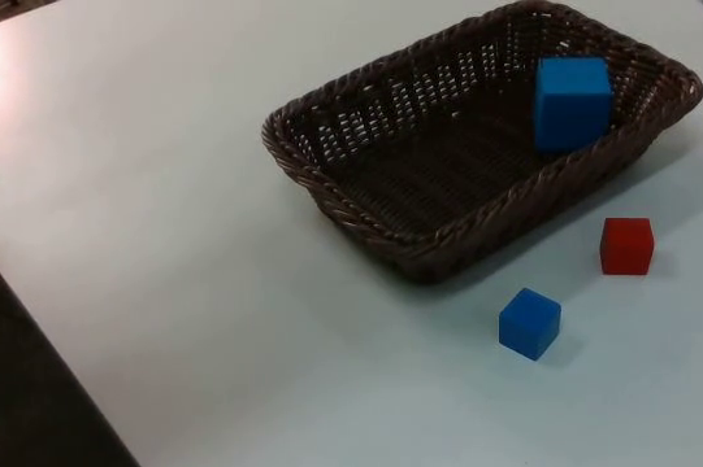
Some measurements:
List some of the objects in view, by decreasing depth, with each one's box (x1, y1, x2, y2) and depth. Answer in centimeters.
- brown wicker basket: [262, 0, 703, 281], 63.3 cm
- small blue cube: [534, 57, 613, 152], 57.9 cm
- small red cube: [600, 218, 655, 275], 53.0 cm
- small blue cube: [499, 288, 561, 361], 48.5 cm

